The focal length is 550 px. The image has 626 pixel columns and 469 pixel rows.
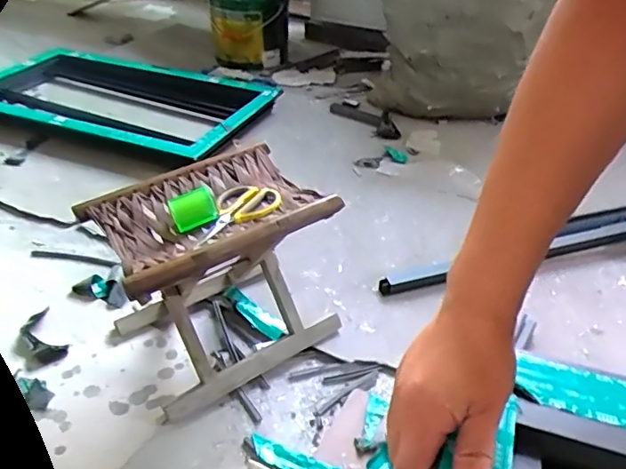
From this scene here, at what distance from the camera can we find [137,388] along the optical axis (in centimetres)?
84.6

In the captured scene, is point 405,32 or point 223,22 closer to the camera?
point 405,32

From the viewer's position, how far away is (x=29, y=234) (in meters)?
1.15

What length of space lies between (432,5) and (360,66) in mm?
499

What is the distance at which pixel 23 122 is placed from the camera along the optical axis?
4.824 feet

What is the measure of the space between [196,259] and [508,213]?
433 millimetres

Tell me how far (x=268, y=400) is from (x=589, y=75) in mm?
681

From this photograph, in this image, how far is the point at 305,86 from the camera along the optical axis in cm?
184.1

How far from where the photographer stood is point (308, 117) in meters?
1.62

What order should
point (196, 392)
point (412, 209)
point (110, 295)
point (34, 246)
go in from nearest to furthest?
1. point (196, 392)
2. point (110, 295)
3. point (34, 246)
4. point (412, 209)

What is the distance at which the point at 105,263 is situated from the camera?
108.7 cm

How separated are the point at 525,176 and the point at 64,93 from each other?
171.5 centimetres

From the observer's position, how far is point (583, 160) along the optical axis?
12.66 inches

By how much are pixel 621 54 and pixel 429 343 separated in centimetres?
20.5

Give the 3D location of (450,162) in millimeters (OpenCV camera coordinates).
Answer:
(371, -196, 1475)

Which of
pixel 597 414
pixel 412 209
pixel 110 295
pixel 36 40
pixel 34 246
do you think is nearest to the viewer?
pixel 597 414

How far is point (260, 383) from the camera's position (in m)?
0.86

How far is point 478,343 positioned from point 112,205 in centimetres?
60.1

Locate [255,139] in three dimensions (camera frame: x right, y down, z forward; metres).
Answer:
(-0.158, -0.264, 1.505)

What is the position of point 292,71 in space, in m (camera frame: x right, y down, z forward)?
(-0.071, -0.577, 1.929)

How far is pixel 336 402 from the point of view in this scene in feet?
2.75

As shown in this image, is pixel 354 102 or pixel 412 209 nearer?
pixel 412 209

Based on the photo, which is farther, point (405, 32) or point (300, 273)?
point (405, 32)
